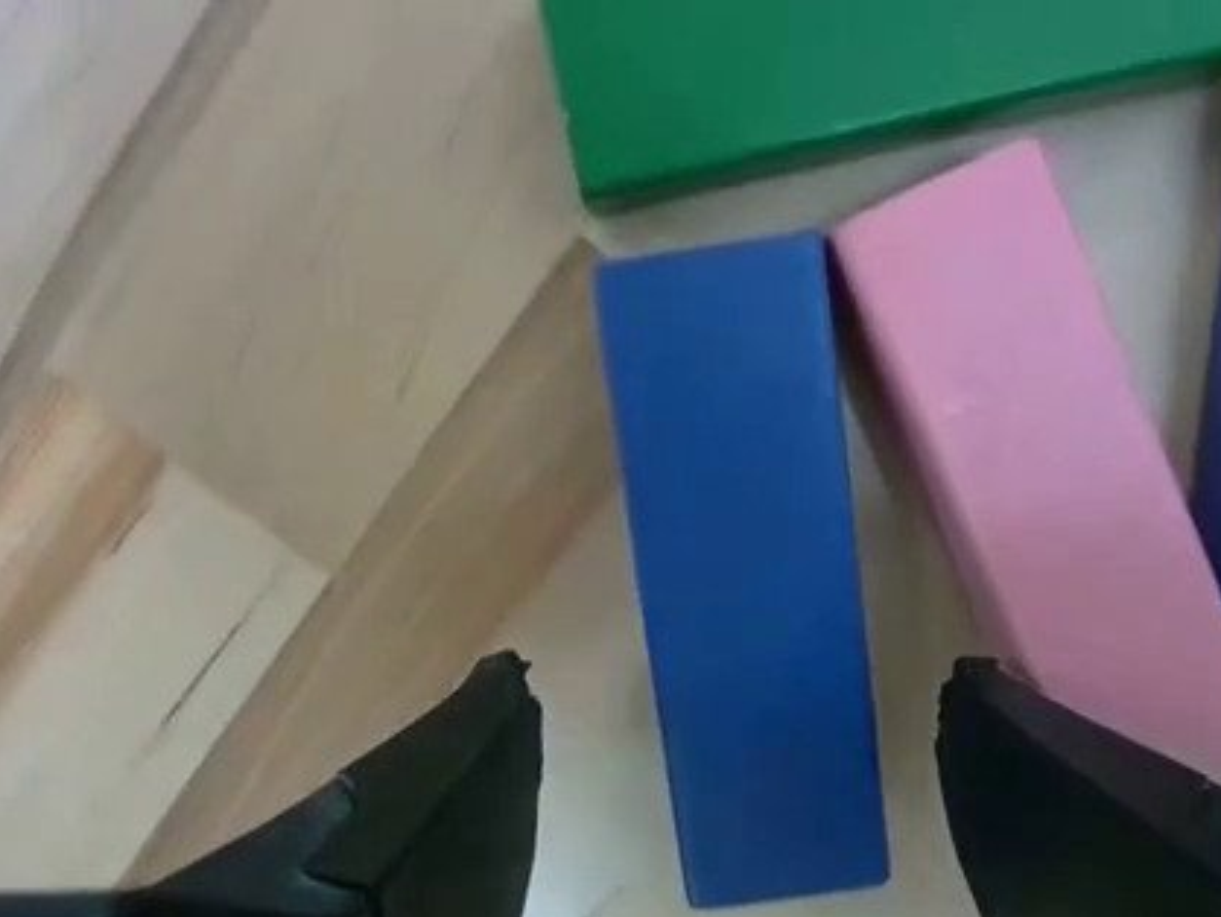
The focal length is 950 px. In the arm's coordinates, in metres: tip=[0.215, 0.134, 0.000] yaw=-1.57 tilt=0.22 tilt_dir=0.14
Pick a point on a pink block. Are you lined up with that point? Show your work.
Pink block: pixel (1044, 439)
Where the gripper would land: (744, 699)
Offset right in the image ≈ 0.031 m
Offset up in the image ≈ 0.030 m
Image right, in the arm's axes = (cos(yaw), sin(yaw)) = (cos(-1.57), sin(-1.57)) = (0.001, -1.000)
Image up, in the arm's axes = (-sin(yaw), cos(yaw)) = (1.000, 0.001)
Move = offset right × image right + offset up × image up = 0.031 × (0.001, -1.000) + 0.030 × (1.000, 0.001) = (0.030, -0.031) m
Goal = tip + move = (0.215, 0.134) + (0.030, -0.031) = (0.245, 0.103) m
Distance to move = √(0.030² + (-0.031)²) = 0.043 m
Lined up (within 0.02 m)? 0.043 ≥ 0.02, so no
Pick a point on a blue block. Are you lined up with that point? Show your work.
Blue block: pixel (734, 556)
Where the gripper would land: (744, 699)
Offset right in the image ≈ -0.002 m
Offset up in the image ≈ 0.018 m
Image right, in the arm's axes = (cos(yaw), sin(yaw)) = (cos(-1.57), sin(-1.57)) = (0.001, -1.000)
Image up, in the arm's axes = (-sin(yaw), cos(yaw)) = (1.000, 0.001)
Move = offset right × image right + offset up × image up = -0.002 × (0.001, -1.000) + 0.018 × (1.000, 0.001) = (0.018, 0.002) m
Goal = tip + move = (0.215, 0.134) + (0.018, 0.002) = (0.233, 0.136) m
Distance to move = √(0.018² + 0.002²) = 0.018 m
Lined up (within 0.02 m)? 0.018 < 0.02, so yes
